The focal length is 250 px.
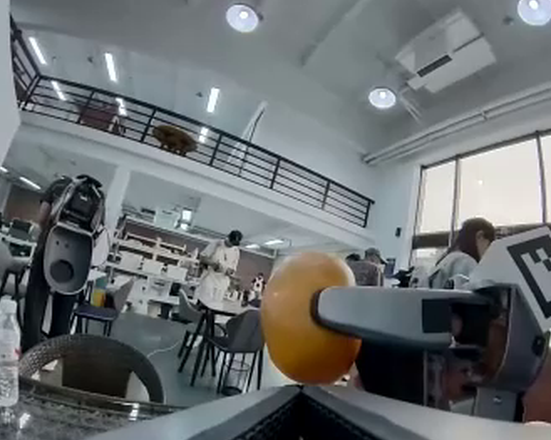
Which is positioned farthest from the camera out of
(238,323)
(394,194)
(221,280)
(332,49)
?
(394,194)

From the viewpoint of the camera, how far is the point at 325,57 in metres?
4.764

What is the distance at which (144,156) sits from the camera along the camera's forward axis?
12.743 feet

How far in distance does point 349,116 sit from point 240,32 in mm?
2968

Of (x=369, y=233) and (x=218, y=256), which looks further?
(x=369, y=233)

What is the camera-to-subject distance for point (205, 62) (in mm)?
4723

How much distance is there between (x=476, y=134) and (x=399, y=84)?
1.782 m

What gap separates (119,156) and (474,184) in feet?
19.715

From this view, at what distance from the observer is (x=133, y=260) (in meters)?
3.775

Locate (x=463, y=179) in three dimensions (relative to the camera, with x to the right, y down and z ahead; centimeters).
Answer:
(346.9, -87.3, 408.1)

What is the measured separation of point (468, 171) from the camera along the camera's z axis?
13.216ft

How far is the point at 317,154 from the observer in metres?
5.738

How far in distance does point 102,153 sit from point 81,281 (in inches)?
123.71

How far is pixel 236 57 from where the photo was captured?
4883 mm

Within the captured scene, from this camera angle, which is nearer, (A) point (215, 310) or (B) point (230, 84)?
(A) point (215, 310)

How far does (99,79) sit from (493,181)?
915.7 centimetres

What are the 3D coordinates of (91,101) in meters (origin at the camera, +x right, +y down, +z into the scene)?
(-3.296, -2.239, 3.980)

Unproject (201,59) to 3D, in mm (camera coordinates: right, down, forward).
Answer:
(-1466, -3214, 4697)

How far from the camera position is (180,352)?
7.985 feet

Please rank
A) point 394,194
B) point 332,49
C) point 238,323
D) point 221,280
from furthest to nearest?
point 394,194
point 332,49
point 221,280
point 238,323

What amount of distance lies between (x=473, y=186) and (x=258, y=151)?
404.0 cm

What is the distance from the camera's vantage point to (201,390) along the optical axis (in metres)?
1.727

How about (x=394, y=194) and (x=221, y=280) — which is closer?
(x=221, y=280)
